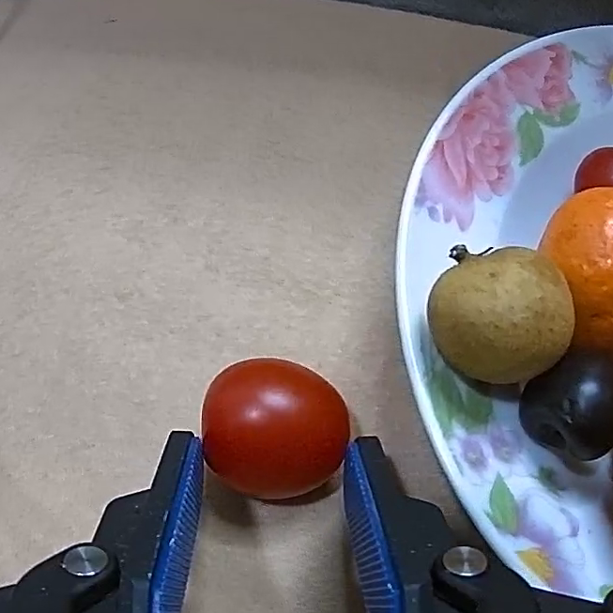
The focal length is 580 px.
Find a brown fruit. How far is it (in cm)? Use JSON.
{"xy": [499, 314], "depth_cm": 9.9}
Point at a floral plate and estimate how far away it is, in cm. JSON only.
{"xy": [488, 136], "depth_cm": 13.9}
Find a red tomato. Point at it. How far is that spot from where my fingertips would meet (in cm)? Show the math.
Where the fingertips would meet: pixel (271, 465), depth ≈ 12.9 cm
Red tomato: pixel (274, 427), depth ≈ 11.5 cm
Ahead = object depth − fingertip depth = 11.5 − 12.9 = -1.4 cm
Right of the fingertips ≈ 0.1 cm
Down from the fingertips ≈ -1.2 cm
Straight-line distance = √(ahead² + right² + down²) = √((-1.4)² + 0.1² + (-1.2)²) = 1.8 cm
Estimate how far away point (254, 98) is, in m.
0.187
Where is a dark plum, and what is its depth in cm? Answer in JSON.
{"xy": [574, 406], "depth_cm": 10.0}
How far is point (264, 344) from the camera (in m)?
0.149
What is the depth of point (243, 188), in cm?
17.1
